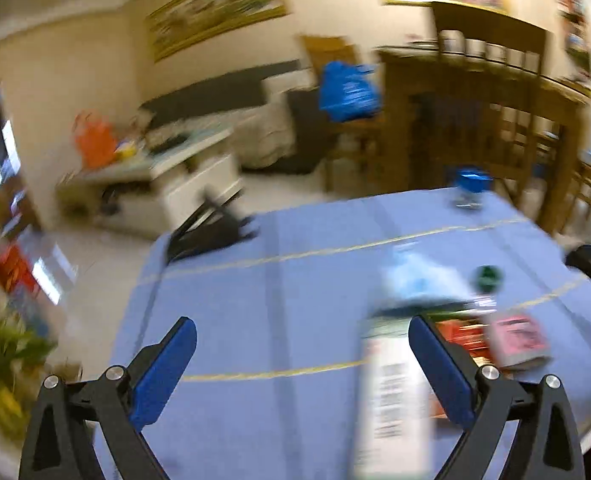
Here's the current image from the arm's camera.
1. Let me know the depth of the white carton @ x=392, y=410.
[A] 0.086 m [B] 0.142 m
[B]
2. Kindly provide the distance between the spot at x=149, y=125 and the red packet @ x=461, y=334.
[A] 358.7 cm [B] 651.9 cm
[A]
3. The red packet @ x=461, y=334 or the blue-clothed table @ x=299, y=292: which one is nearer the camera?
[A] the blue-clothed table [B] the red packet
[B]
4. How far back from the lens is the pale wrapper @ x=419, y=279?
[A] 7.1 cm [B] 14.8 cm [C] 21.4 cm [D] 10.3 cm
[C]
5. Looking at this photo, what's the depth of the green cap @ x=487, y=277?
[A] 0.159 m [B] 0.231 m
[B]
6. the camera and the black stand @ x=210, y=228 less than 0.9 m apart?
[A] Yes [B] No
[A]
